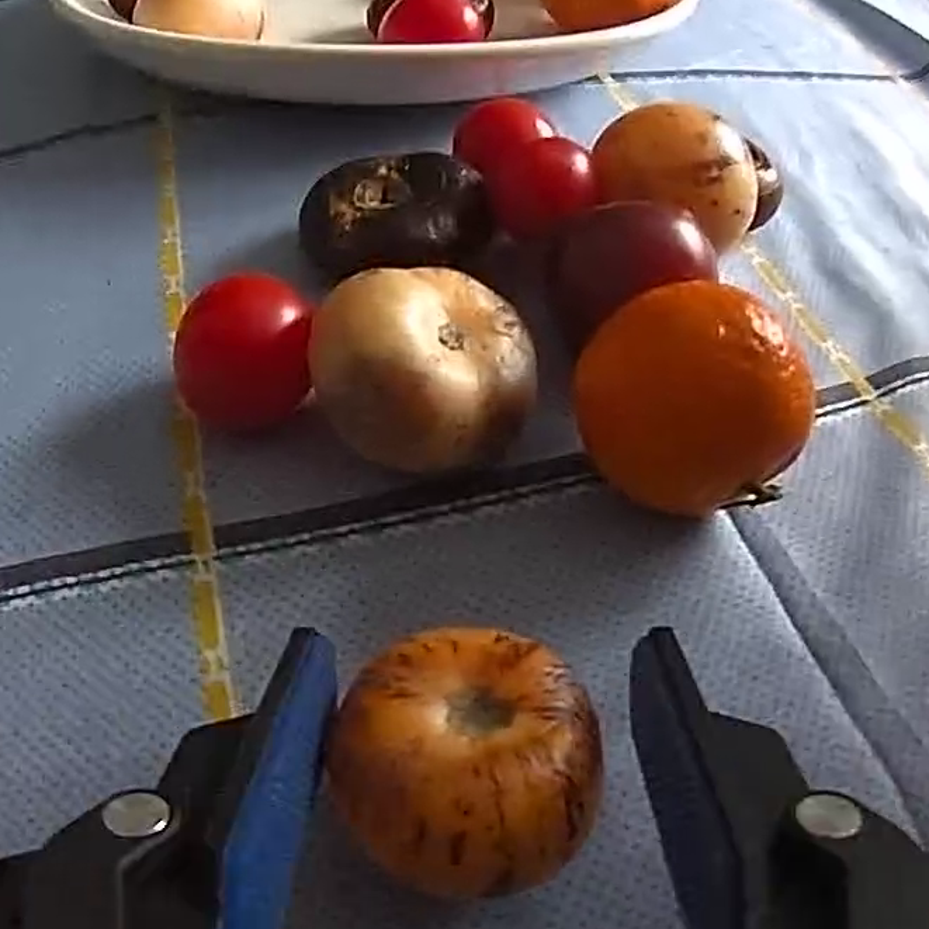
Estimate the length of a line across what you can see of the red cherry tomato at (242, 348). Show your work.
Physical span: about 3.1 cm
Opposite edges: (239, 431), (245, 274)
Span in the image = sqrt((245 - 239)^2 + (431 - 274)^2) = 157 px
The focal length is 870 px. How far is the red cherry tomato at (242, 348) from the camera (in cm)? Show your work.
Distance from the camera = focal length * physical span / span in the image = 870 * 3.1 / 157 = 17.2 cm
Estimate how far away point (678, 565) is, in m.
0.162
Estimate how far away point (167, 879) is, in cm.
7.1
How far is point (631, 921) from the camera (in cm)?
11.6
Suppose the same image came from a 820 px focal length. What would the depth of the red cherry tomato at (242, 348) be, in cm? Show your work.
Distance from the camera = focal length * physical span / span in the image = 820 * 3.1 / 157 = 16.2 cm
